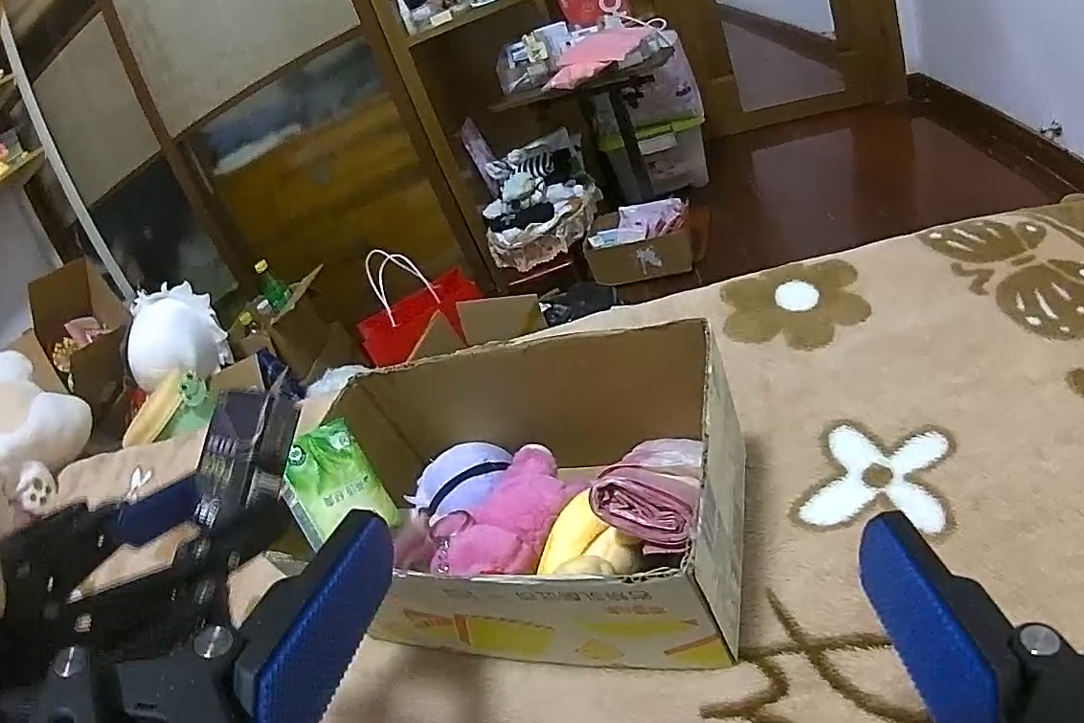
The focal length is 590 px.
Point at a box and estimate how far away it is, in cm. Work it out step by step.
Location: (658, 257)
Edge pixels: (588, 265), (692, 246)
Span in the image = √((692 - 588)² + (265 - 246)²) = 106 px
Actual span ≈ 23.8 cm
Depth = focal length × actual span / span in the image = 590 × 23.8 / 106 = 132.5 cm
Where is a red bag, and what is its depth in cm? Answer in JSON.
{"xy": [392, 330], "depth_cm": 96.9}
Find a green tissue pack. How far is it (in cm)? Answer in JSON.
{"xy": [328, 477], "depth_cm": 29.0}
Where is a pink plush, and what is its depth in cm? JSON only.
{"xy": [498, 537], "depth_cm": 27.3}
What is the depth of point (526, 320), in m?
0.927
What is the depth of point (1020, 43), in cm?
118.6
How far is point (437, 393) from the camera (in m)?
0.361
